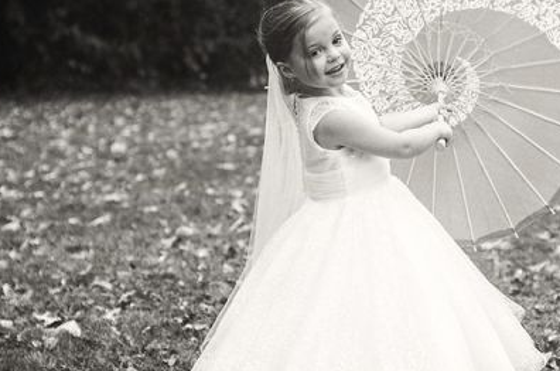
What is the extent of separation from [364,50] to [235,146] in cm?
648

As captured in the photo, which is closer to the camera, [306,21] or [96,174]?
[306,21]

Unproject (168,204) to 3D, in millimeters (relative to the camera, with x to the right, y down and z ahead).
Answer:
(-928, 159, 7740)

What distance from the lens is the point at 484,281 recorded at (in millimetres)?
3835

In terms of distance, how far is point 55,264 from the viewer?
6243 millimetres

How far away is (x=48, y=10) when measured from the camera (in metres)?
17.1

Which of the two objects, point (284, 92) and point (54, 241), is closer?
point (284, 92)

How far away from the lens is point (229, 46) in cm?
1778

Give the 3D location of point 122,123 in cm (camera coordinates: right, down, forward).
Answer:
(-205, -80, 1200)

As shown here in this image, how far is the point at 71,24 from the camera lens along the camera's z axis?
1739 cm

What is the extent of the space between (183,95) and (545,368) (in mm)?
12064

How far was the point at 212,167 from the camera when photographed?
30.0ft

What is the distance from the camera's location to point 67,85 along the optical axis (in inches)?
639

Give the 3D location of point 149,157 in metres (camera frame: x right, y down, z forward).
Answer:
(-1.36, -0.29, 9.65)

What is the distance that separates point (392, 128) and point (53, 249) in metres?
3.58

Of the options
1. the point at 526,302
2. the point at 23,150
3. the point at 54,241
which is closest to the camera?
the point at 526,302

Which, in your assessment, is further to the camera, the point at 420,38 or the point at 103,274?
the point at 103,274

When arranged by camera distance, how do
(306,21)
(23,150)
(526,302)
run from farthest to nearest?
(23,150) > (526,302) > (306,21)

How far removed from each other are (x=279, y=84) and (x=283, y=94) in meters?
0.04

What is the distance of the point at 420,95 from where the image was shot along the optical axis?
12.8ft

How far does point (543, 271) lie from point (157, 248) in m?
2.61

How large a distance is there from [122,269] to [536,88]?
3257 mm

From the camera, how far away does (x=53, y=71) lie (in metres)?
17.3
